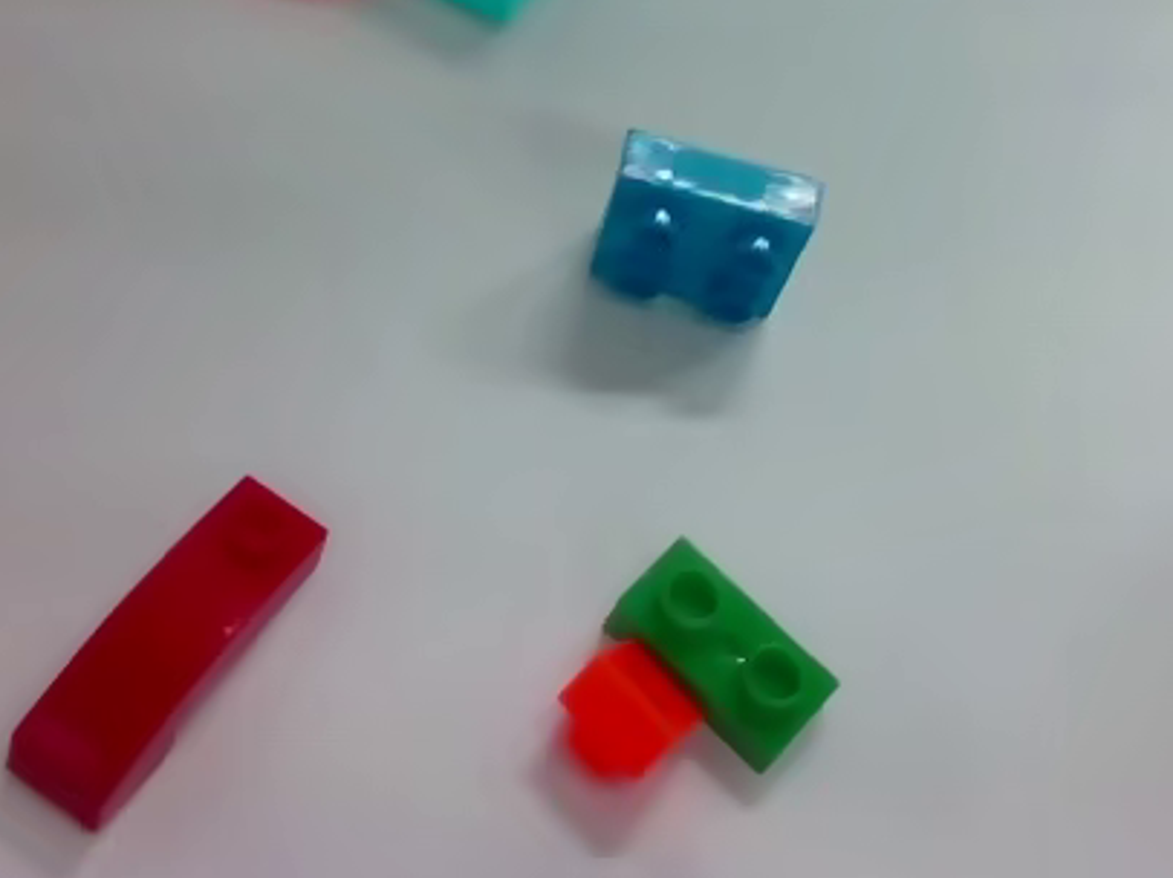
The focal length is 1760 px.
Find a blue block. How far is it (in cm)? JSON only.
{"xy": [706, 232], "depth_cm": 27.4}
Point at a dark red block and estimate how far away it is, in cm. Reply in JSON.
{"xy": [169, 648], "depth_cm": 23.9}
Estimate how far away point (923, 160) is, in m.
0.32
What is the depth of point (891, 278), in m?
0.30
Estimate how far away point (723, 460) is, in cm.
27.9
